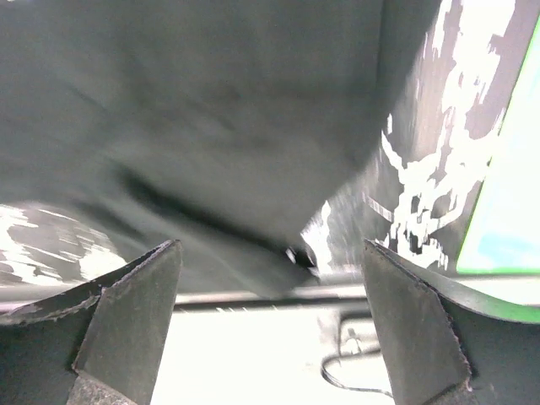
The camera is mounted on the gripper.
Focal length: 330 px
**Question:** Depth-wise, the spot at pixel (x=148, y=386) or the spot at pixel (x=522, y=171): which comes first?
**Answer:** Should be the spot at pixel (x=148, y=386).

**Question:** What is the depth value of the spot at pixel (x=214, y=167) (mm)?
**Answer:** Maybe 222 mm.

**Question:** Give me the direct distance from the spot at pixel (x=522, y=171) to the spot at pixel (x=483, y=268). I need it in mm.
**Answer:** It comes to 89 mm.

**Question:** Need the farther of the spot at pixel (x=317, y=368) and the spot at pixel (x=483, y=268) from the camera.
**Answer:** Probably the spot at pixel (x=317, y=368).

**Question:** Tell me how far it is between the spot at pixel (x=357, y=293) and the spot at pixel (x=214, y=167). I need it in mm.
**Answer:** Around 164 mm, point to point.

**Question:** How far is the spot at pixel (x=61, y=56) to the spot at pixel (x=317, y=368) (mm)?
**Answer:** Close to 343 mm.

